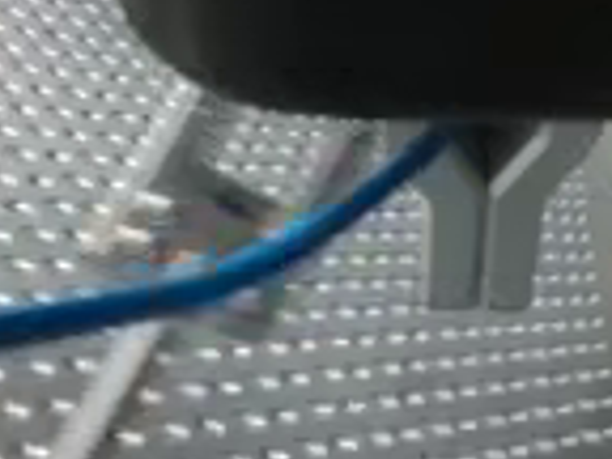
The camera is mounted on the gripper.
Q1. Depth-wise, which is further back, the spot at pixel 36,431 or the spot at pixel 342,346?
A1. The spot at pixel 342,346.

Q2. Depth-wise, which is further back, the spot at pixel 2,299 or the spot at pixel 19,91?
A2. The spot at pixel 19,91.

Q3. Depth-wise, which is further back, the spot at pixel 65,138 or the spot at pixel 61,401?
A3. The spot at pixel 65,138.

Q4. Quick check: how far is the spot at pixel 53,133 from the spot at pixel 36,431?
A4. 15.3 cm.

